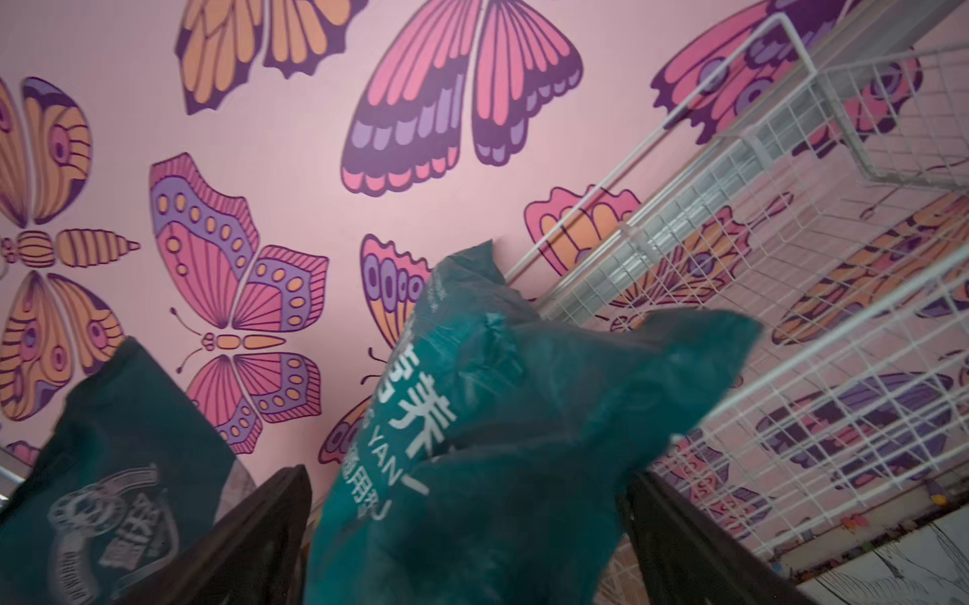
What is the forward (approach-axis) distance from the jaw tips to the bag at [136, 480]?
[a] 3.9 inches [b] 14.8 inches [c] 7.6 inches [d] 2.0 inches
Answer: d
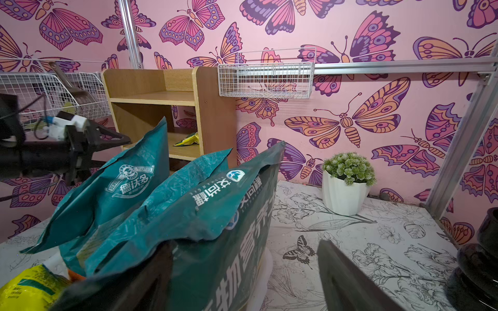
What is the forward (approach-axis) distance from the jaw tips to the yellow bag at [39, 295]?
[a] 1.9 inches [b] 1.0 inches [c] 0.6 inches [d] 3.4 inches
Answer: a
